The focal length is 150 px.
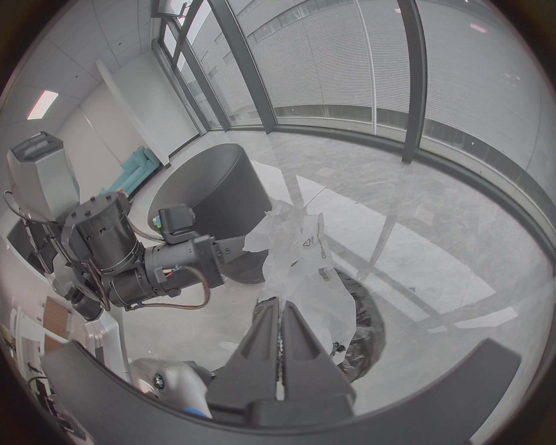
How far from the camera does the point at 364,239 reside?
557mm

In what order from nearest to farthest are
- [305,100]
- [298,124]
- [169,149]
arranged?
[305,100] → [298,124] → [169,149]

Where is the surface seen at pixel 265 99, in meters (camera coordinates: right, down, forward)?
(-0.135, -1.346, 1.365)

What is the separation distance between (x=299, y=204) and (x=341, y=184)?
267 mm

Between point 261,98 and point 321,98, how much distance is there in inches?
28.34

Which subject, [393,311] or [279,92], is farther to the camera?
[279,92]

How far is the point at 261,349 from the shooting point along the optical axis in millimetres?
53

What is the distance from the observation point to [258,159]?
1.290 meters

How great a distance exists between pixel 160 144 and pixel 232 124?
201.2 centimetres

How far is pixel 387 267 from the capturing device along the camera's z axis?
1.507ft

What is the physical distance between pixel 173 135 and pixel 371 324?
14.731 ft

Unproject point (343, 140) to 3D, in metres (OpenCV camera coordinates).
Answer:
(0.530, -0.660, 1.069)

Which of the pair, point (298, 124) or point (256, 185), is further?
point (298, 124)

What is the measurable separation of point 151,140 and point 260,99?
9.257ft

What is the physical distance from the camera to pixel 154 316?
629 mm

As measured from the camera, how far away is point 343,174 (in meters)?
0.830

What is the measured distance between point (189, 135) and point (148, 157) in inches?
47.18

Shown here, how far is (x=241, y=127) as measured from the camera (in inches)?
86.85

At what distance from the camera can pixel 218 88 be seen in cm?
179.7

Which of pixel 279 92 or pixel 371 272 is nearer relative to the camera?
pixel 371 272

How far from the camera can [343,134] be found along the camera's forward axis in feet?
3.378

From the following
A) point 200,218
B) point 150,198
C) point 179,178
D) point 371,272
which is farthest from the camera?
point 150,198

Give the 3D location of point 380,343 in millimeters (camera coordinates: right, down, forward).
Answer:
(166, 195, 171)
